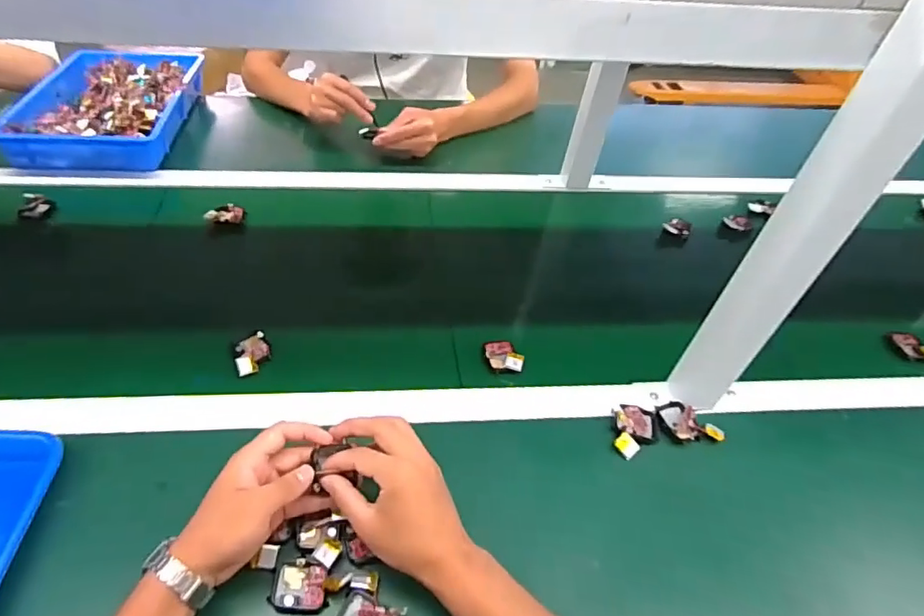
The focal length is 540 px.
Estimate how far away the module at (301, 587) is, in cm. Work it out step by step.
Edges: (270, 594), (325, 593)
Physical span ≈ 4.6 cm
Apparent span = √((325 − 270)² + (594 − 593)²) = 55 px
Depth = focal length × physical span ÷ apparent span = 540 × 4.6 ÷ 55 = 45.2 cm
